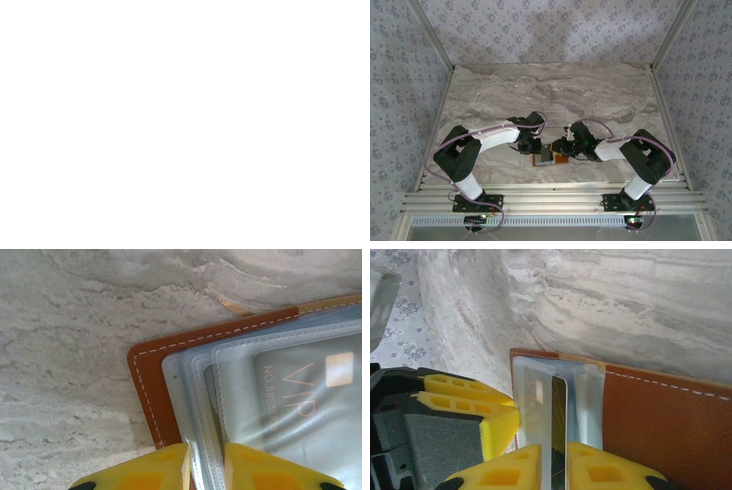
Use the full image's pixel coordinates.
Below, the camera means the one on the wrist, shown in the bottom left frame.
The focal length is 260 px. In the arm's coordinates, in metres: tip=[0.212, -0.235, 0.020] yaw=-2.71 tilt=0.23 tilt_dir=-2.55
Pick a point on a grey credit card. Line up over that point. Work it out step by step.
Grey credit card: pixel (319, 412)
Going straight down, the gripper lands at: (207, 457)
Offset right in the picture ≈ 0.037 m
Offset up in the picture ≈ 0.017 m
Picture right, in the arm's axes = (cos(yaw), sin(yaw)) = (cos(-2.71), sin(-2.71)) = (-0.908, -0.418)
Picture up, in the arm's axes = (-sin(yaw), cos(yaw)) = (0.418, -0.908)
Move = offset right × picture right + offset up × picture up = 0.037 × (-0.908, -0.418) + 0.017 × (0.418, -0.908) = (-0.026, -0.031) m
New position = tip + move = (0.212, -0.235) + (-0.026, -0.031) = (0.186, -0.266) m
Distance to move = √((-0.026)² + (-0.031)²) = 0.040 m
Already lined up (within 0.02 m)? 0.040 ≥ 0.02, so no
